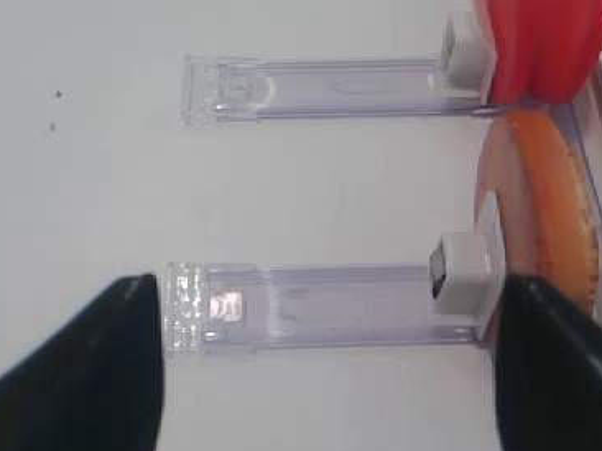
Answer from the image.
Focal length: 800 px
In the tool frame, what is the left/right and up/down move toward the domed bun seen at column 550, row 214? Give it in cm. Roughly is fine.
right 7, down 5
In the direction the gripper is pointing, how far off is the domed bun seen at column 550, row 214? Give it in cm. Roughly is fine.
12
